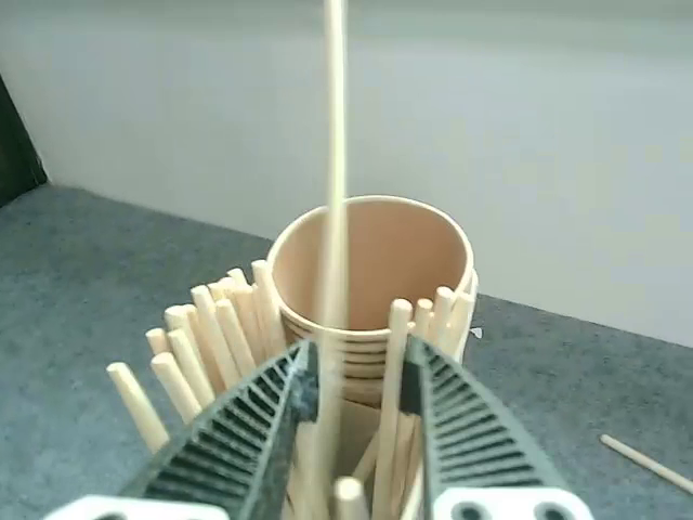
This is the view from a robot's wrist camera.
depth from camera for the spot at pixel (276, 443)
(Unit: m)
0.095
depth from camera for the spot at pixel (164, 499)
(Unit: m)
0.077
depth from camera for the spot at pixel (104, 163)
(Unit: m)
0.604
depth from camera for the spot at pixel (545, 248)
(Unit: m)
0.388
